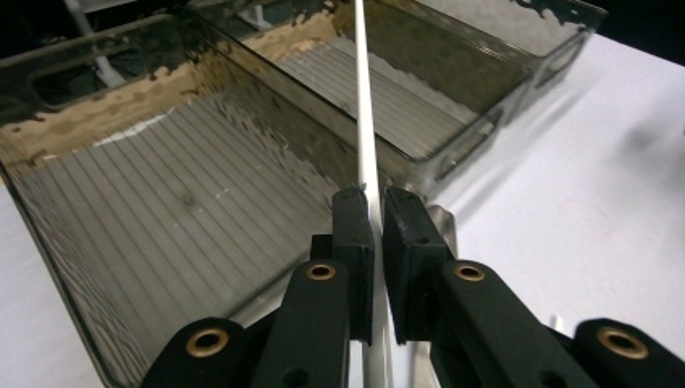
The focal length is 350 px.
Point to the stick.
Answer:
(365, 122)

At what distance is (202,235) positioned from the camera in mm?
250

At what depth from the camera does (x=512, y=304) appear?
0.060m

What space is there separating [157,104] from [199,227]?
0.497 ft

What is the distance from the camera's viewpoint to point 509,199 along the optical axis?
0.961 ft

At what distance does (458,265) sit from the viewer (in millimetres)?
72

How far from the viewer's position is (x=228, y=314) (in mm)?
217

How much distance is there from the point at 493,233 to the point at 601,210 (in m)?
0.105

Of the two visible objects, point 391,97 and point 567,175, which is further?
point 391,97

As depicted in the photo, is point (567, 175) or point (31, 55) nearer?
point (31, 55)

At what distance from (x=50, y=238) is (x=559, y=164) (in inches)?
15.07

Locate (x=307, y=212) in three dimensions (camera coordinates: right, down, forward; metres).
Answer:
(-0.027, 0.014, 0.269)

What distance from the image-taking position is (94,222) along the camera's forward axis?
252mm

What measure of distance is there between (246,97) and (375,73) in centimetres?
17.3

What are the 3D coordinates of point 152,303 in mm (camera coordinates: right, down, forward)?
(-119, 68, 219)

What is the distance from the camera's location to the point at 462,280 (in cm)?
6.7

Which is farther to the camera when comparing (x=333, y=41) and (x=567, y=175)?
(x=333, y=41)

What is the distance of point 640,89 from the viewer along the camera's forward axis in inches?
16.06
